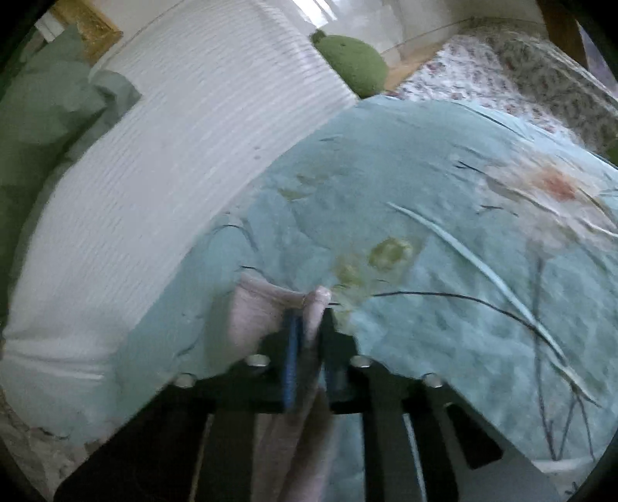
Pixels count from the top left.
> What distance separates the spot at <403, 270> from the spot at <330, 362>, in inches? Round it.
3 in
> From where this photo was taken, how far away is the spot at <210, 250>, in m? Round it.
0.24 m
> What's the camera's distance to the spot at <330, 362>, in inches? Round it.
3 in
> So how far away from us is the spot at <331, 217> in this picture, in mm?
172 mm
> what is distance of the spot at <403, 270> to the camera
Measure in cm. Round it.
12 cm
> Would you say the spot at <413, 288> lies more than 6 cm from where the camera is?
yep
